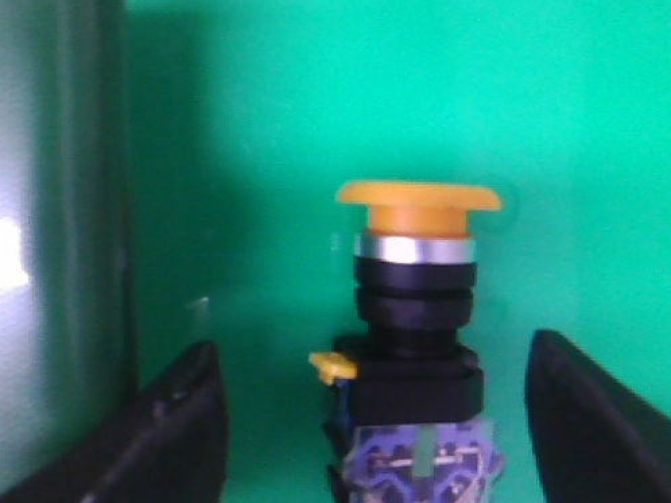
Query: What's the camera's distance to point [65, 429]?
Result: From where the picture was taken, point [65, 429] is about 10.0 cm away.
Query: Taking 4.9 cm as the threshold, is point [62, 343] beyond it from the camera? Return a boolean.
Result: True
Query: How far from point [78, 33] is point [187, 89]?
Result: Taking depth into account, point [187, 89] and point [78, 33] are 6.6 cm apart.
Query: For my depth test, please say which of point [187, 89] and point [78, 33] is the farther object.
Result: In this photo, of point [187, 89] and point [78, 33], the more distant one is point [187, 89].
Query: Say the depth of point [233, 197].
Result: The estimated depth of point [233, 197] from the camera is 16.8 cm.
